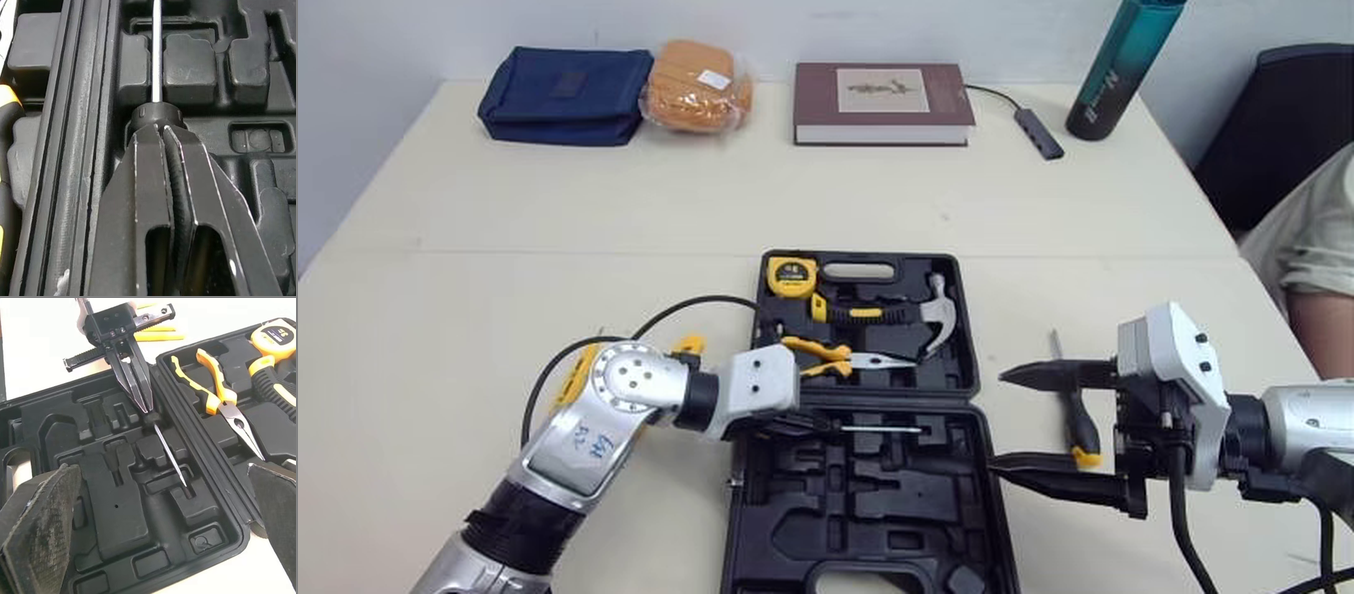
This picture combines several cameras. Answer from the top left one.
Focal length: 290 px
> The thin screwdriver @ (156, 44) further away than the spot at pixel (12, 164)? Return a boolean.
True
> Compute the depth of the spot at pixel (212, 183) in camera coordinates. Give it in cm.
6.7 cm
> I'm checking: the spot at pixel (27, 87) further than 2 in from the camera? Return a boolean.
True
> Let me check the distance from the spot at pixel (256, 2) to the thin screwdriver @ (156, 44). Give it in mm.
51 mm
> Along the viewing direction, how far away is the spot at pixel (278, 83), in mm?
121 mm
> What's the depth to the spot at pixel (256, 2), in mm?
130 mm
